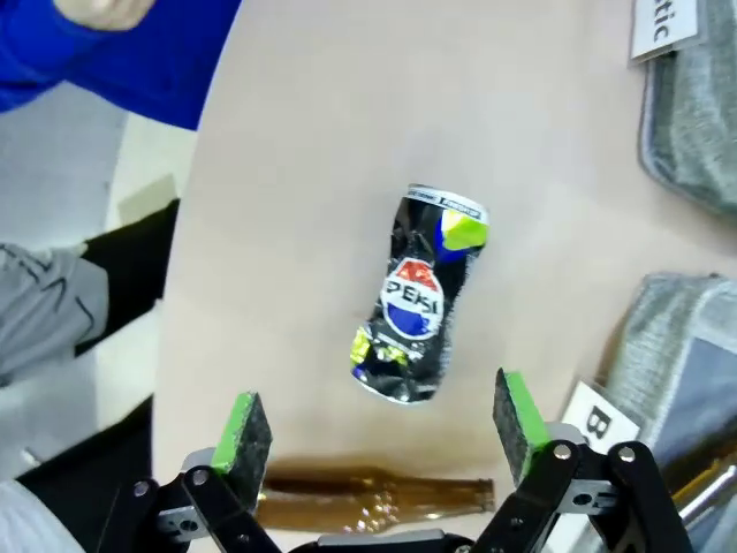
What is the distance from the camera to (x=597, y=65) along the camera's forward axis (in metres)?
0.25

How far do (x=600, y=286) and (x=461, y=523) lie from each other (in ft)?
0.71

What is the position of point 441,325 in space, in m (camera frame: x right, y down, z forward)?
(0.043, 0.025, 0.247)

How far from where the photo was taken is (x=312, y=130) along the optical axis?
297 millimetres

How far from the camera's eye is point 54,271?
721 mm

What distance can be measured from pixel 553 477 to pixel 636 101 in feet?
0.94

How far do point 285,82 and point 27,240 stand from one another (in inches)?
70.82

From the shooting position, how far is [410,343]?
24.5 cm

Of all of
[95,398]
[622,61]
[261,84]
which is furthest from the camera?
[95,398]

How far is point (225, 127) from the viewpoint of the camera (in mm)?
312

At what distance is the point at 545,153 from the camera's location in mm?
264

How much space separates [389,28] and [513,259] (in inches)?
7.76

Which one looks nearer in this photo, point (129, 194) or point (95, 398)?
point (129, 194)

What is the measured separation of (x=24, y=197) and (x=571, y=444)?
81.95 inches

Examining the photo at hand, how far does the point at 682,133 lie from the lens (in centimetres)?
19.6

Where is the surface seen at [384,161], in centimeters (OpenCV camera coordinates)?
(1.1, -8.6, 28.9)

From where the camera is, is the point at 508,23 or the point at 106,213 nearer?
the point at 508,23

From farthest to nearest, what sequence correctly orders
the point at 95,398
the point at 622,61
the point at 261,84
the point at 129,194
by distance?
1. the point at 95,398
2. the point at 129,194
3. the point at 261,84
4. the point at 622,61

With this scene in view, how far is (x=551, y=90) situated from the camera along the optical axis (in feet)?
0.85

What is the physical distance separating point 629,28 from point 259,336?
0.39 m

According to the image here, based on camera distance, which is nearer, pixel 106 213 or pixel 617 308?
pixel 617 308

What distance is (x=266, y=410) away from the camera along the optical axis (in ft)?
1.07

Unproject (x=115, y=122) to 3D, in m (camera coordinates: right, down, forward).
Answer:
(-0.927, -0.586, 1.251)
